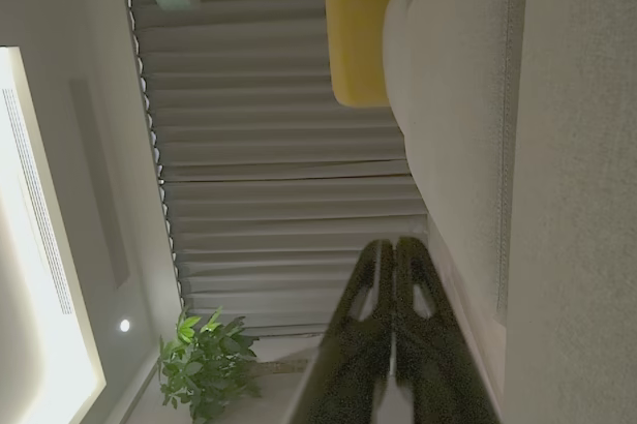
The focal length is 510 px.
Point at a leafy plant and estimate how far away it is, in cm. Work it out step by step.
Location: (208, 364)
Endpoints: (162, 403), (244, 334)
Size in pixels = √((244 − 162)² + (403 − 334)²) = 107 px
Actual size ≈ 72.1 cm
Depth = focal length × actual size / size in pixels = 510 × 72.1 / 107 = 343.7 cm
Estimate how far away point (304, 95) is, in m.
3.682
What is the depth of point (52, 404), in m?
2.929
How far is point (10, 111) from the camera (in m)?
2.647
